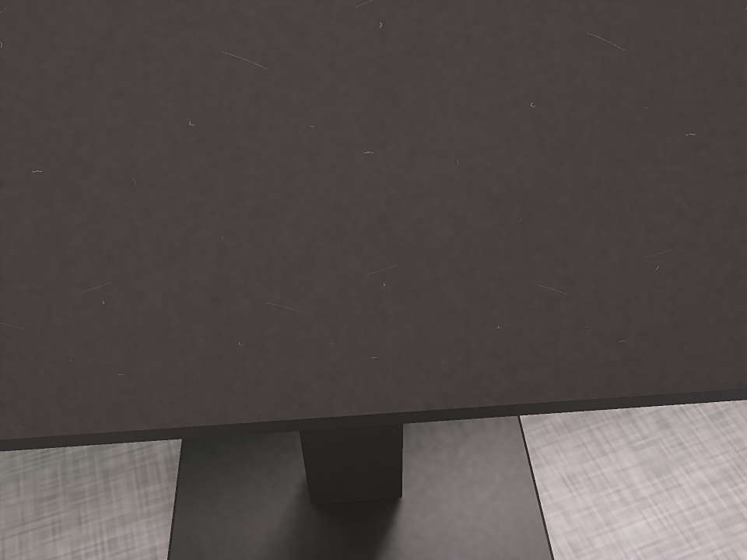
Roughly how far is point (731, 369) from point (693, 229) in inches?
4.13

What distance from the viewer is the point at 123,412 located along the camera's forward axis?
1.204ft

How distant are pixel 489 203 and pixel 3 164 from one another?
0.562 ft

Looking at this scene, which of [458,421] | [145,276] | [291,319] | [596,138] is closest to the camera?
[596,138]

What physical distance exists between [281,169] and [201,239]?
0.148ft

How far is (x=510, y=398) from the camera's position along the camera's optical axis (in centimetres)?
38.1

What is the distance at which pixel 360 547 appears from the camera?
44.3cm

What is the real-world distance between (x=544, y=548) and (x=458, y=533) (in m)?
0.05

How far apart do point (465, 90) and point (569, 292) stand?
0.11 m

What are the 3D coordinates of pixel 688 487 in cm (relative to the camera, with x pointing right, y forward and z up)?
(19.4, 47.6, -12.8)

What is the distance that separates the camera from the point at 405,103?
0.839 ft

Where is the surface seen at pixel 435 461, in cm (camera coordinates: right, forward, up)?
(3.9, 48.1, -11.3)

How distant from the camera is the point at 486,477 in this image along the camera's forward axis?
473 millimetres

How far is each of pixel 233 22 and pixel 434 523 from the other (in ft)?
1.05

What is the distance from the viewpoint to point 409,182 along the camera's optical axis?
11.01 inches

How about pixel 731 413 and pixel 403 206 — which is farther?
pixel 731 413

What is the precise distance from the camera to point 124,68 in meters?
0.24

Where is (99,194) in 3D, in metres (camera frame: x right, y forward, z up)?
(-0.097, 0.274, 0.030)

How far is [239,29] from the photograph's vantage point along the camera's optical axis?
0.23 meters

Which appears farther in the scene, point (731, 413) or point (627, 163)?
point (731, 413)

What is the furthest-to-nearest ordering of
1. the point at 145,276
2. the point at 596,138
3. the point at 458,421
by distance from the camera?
the point at 458,421, the point at 145,276, the point at 596,138

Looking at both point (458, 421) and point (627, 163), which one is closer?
point (627, 163)

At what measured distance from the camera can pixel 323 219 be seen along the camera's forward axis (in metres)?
0.29
